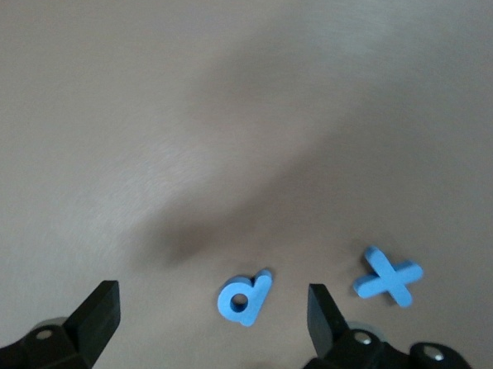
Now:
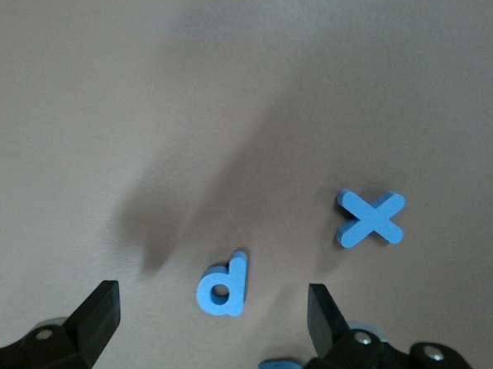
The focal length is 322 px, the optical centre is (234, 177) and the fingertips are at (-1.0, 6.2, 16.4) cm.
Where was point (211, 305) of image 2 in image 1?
[228, 311]
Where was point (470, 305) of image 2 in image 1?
out of view
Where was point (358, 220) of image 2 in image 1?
[378, 277]
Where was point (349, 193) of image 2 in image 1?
[377, 251]
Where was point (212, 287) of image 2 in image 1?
[234, 295]
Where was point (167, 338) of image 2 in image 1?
[179, 337]
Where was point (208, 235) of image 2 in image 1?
[237, 248]
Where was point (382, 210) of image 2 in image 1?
[401, 275]
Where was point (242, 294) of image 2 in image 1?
[259, 308]
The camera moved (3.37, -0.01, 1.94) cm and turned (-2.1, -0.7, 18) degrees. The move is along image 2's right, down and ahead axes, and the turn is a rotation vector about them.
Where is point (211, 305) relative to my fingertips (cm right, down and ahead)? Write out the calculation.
In image 1: (228, 311)
Lens distortion: small
Without the rotation = (228, 311) rotated by (2.1, 0.7, -18) degrees = (271, 292)
Disparity in x = 271 − 211 = 60 px
Pixels from centre = 271 − 234 = 37 px
Depth = (focal length × move right − pixels from centre × move ahead) / disparity = (322 × 3.37 − 37 × 1.94) / 60 = (1085.14 − 71.78) / 60 = 1013.36 / 60 = 16.9 cm
Right of the camera = (x − centre x) × depth / focal length = (211 − 234) × 16.9 / 322 = -1.2 cm
Down from the camera = (y − centre y) × depth / focal length = (305 − 177) × 16.9 / 322 = 6.7 cm
From the fingertips = (right, down, depth) − fingertips = (-1.2, 6.7, 16.9) − (-1.0, 6.2, 16.4) = (-0.2, 0.5, 0.5) cm
Between the fingers? maybe
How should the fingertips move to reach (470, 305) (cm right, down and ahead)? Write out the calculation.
In image 1: out of view, so can't triangulate
Depth by eye ≈ 17.6 cm
Right of the camera ≈ 13.1 cm
Down from the camera ≈ 7.1 cm
From the fingertips = (right, down, depth) − fingertips = (13.1, 7.1, 17.6) − (-1.0, 6.2, 16.4) = (14.1, 0.9, 1.2) cm
Between the fingers? no
